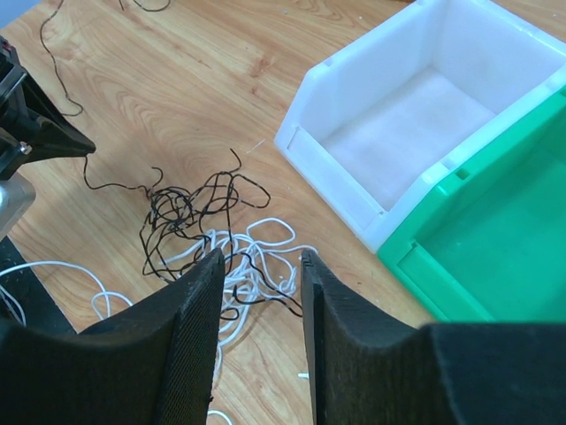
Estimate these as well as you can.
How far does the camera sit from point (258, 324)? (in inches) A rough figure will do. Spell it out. eleven inches
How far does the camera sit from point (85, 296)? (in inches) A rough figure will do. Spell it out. twelve inches
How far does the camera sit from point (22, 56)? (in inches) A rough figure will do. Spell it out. seventeen inches
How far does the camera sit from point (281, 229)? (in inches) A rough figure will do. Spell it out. twelve inches
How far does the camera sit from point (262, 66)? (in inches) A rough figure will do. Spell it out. fifteen inches
